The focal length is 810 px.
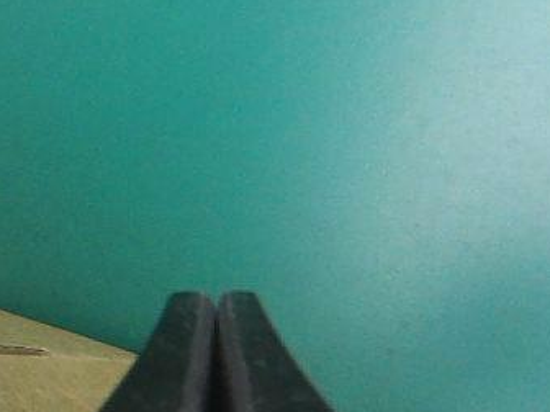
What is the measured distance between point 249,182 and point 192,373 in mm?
185

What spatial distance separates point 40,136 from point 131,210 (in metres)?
0.050

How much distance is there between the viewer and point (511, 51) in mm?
252

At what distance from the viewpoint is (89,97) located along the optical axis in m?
0.301

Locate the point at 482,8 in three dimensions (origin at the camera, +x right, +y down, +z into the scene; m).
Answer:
(0.064, -0.062, 0.255)

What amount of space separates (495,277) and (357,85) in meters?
0.073

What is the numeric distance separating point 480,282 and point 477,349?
2.0 cm

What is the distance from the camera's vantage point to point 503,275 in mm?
250

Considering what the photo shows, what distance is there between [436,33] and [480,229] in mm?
63

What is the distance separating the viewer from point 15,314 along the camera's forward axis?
0.995ft

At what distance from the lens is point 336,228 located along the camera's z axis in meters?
0.267

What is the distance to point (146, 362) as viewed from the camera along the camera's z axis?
0.316ft

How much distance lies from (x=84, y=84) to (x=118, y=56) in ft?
0.058

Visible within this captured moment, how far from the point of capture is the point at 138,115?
0.293m

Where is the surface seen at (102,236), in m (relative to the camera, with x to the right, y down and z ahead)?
(-0.064, 0.011, 0.295)

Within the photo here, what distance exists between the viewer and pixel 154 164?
11.42 inches

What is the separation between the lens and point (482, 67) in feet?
0.835

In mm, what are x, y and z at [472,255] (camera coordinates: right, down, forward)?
(59, 15, 253)
